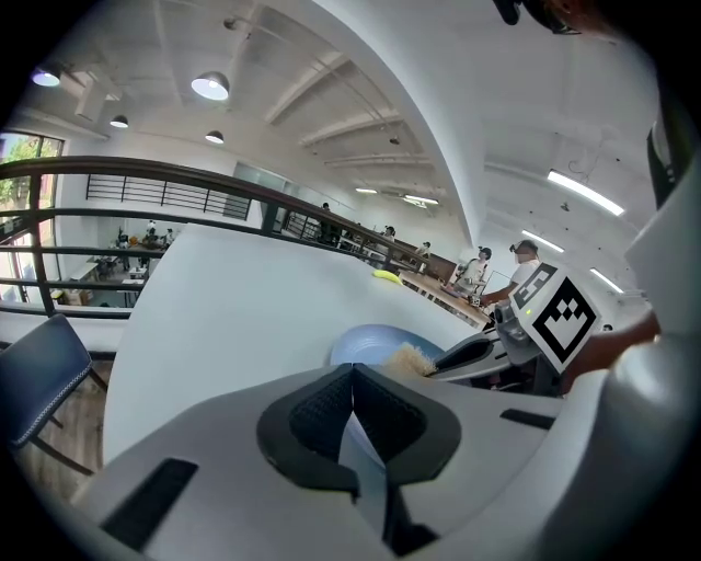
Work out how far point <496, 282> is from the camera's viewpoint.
approximately 4.19 meters
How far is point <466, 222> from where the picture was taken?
approximately 3.16 meters
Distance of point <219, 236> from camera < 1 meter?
yes
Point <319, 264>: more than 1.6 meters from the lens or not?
no
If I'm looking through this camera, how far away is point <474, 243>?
approximately 4.58 meters
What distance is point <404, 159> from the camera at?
approximately 3.92 meters
